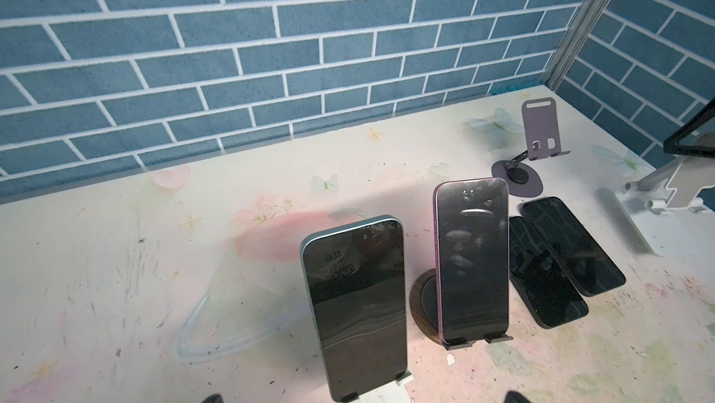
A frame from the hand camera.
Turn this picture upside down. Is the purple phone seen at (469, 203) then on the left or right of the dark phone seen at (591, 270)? right
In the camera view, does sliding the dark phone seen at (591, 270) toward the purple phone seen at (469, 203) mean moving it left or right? left
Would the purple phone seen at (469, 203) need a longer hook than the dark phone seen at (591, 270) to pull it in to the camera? no
